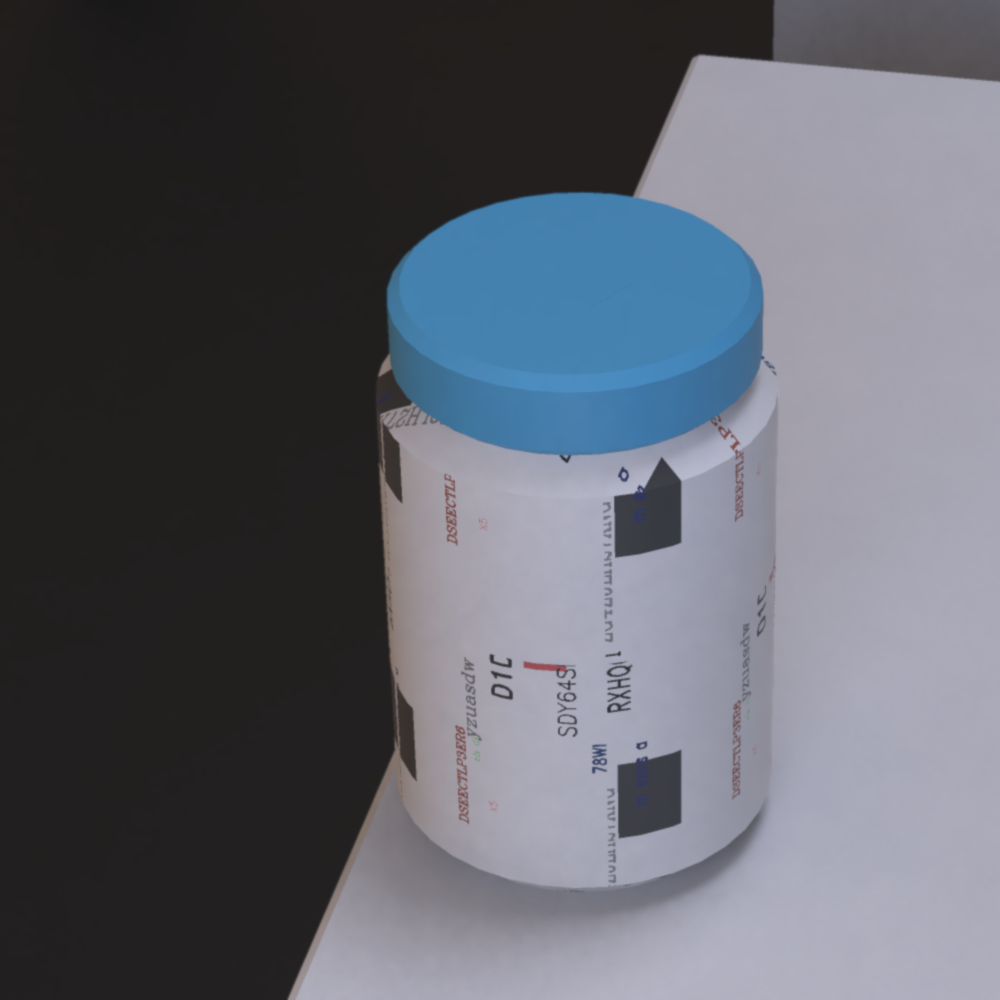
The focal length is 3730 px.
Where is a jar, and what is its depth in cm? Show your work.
Position in the image: (579, 538)
Endpoints: (577, 193), (577, 891)
Apparent size = 891 - 193 = 698 px
Actual size ≈ 11.7 cm
Depth = focal length × actual size / apparent size = 3730 × 11.7 / 698 = 62.5 cm
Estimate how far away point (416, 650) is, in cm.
61.8
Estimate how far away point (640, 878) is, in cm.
62.8
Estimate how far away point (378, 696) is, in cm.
204.2
